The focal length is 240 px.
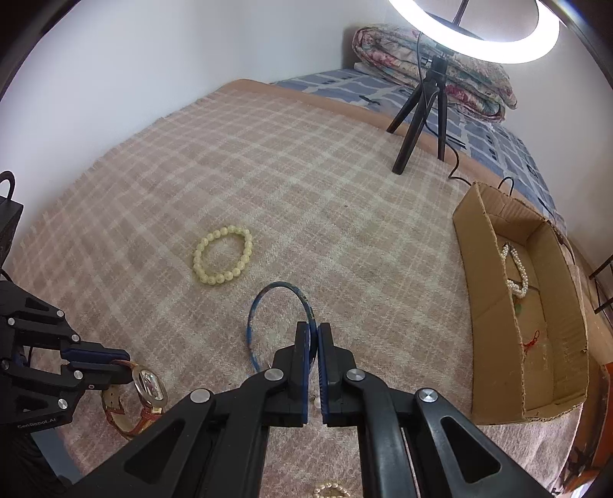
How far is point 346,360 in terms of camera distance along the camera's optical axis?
0.294 ft

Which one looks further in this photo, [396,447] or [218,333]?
[218,333]

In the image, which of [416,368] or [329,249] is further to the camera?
[329,249]

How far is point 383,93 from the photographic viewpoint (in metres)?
0.578

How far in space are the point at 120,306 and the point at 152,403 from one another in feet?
0.357

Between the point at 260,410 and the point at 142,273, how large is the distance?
0.196 meters

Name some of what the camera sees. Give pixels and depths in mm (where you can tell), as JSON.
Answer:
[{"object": "blanket", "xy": [224, 254], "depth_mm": 206}, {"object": "black tripod", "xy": [421, 118], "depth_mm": 257}, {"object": "thin blue hoop necklace", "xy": [267, 295]}, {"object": "open cardboard box", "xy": [490, 306], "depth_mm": 155}, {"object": "pearl necklace", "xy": [517, 268]}]

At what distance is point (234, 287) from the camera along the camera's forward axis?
189mm

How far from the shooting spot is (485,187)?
0.214 metres

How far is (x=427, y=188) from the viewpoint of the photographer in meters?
0.285

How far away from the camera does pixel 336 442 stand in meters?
0.132

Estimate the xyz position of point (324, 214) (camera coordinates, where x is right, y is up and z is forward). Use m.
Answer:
(0.017, 0.053, 0.238)

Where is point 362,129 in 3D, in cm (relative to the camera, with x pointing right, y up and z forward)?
(9.6, 24.2, 36.0)

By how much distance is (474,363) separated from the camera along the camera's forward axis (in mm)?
158

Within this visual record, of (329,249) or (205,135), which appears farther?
(205,135)

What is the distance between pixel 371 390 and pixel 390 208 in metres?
0.225

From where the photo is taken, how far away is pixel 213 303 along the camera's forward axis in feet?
0.593

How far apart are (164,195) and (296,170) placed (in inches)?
6.56
